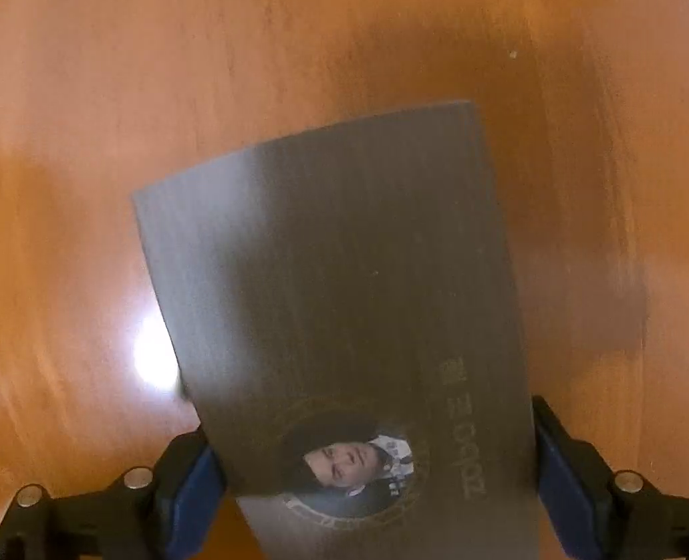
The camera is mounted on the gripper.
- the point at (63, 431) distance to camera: 0.104 metres.
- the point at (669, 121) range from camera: 0.105 metres.
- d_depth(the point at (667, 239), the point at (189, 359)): 0.025 metres.
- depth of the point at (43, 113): 0.093 metres.
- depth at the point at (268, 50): 0.096 metres.
